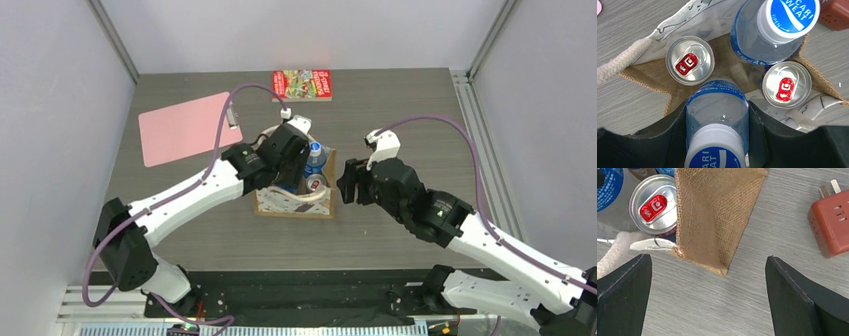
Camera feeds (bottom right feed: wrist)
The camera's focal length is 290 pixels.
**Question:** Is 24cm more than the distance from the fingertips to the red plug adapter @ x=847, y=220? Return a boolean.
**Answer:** True

